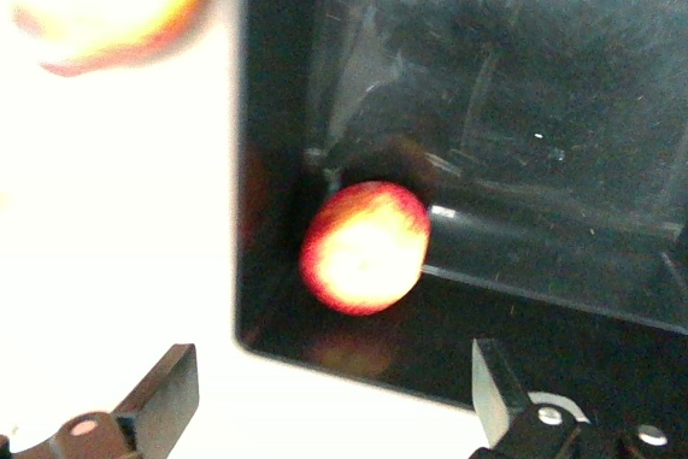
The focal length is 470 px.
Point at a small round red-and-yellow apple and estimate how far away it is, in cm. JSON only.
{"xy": [364, 262], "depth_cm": 26.6}
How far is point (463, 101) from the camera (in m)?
0.279
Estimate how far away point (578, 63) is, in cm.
25.6
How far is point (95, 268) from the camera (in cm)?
41.9
